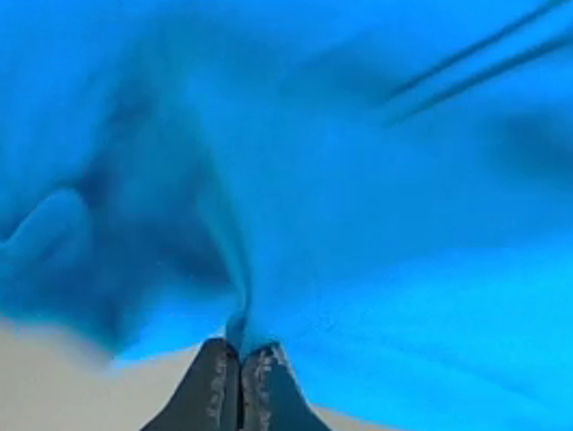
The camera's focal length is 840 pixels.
1. how far apart pixel (x=354, y=16) and pixel (x=272, y=207)
Answer in m. Digits only.
0.071
2. How far would I have to move to get from pixel (x=113, y=380) to pixel (x=143, y=199) in a straight line? Answer in m. Digits only.
0.069
3. I want to know how far pixel (x=113, y=380) is from the camera. Answer in m. Digits only.
0.299
